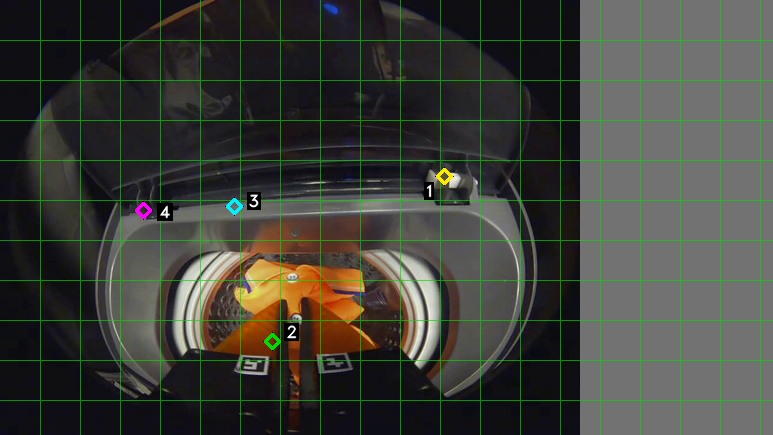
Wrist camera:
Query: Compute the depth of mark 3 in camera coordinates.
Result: About 8.2 centimetres
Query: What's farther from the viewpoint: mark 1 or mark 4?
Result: Mark 4
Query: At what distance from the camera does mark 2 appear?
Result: About 8.3 centimetres
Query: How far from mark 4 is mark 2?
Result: About 10.3 centimetres
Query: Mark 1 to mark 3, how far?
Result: About 8.6 centimetres
